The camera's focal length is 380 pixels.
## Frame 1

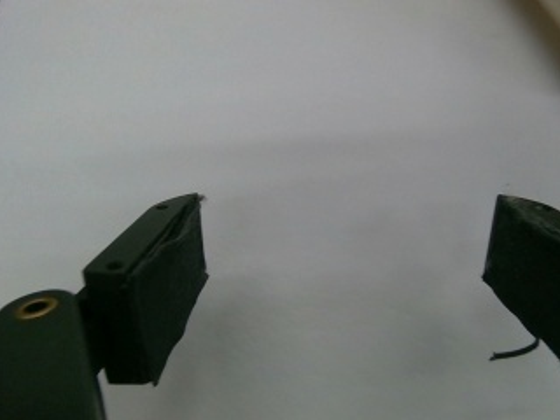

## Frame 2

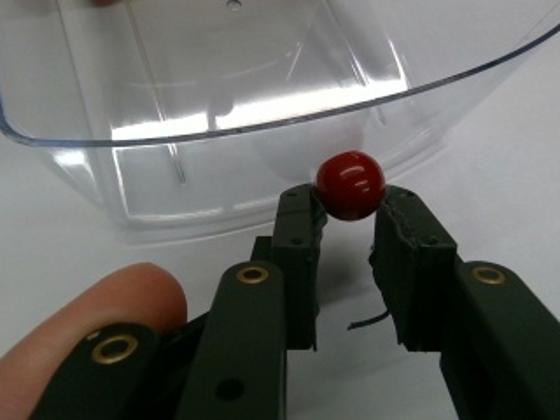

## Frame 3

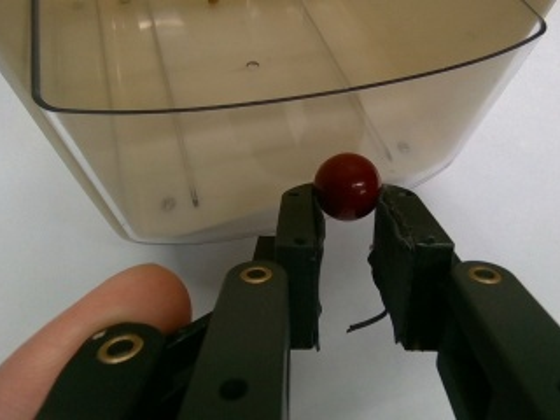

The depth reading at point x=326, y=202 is 10.0 cm.
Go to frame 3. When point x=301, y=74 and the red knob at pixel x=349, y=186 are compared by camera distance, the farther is point x=301, y=74.
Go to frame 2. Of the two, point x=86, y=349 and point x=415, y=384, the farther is point x=415, y=384.
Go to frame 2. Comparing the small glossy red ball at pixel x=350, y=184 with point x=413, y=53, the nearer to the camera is the small glossy red ball at pixel x=350, y=184.
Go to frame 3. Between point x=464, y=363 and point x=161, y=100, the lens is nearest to point x=464, y=363.
